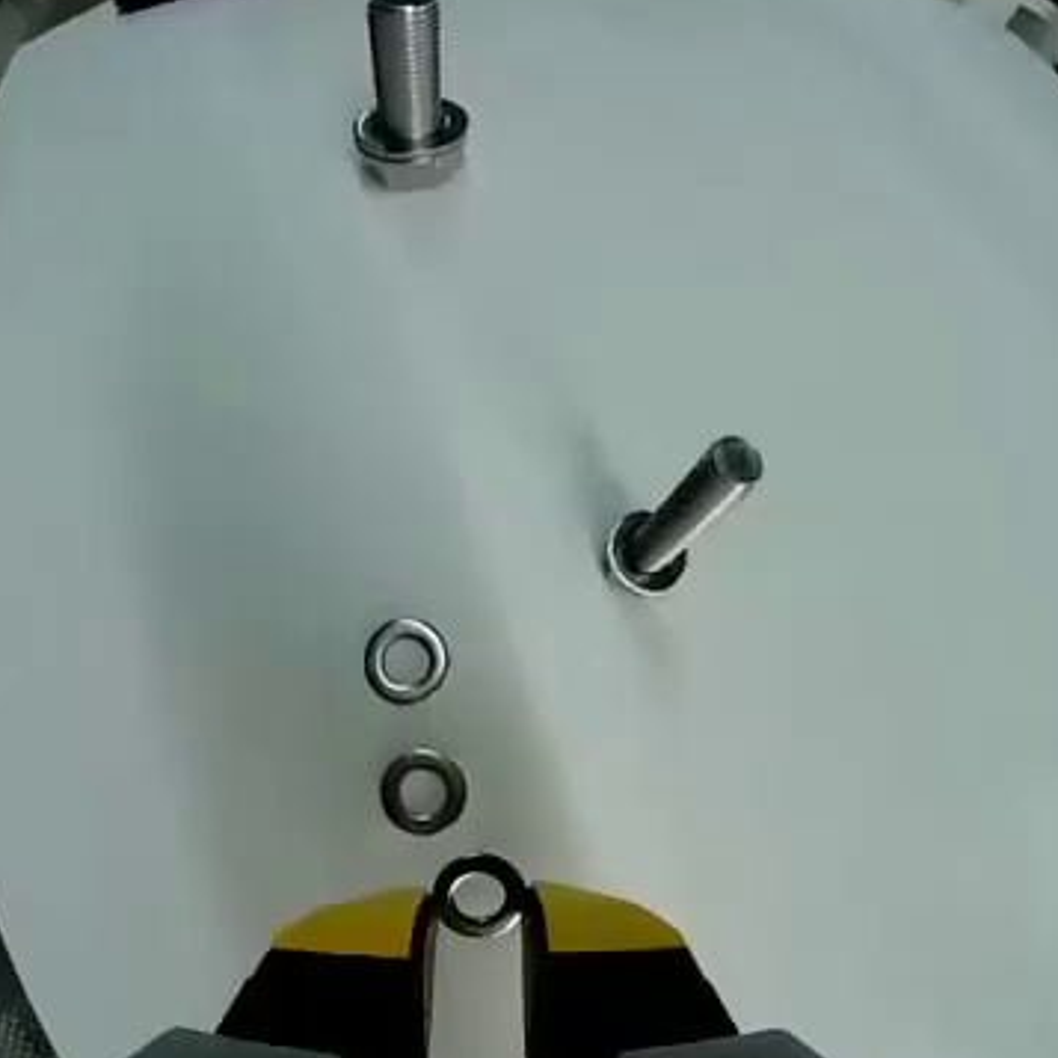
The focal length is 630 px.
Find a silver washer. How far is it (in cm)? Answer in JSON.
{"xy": [401, 632], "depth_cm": 14.5}
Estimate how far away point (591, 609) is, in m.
0.146
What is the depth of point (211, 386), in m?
0.157
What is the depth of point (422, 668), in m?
0.144
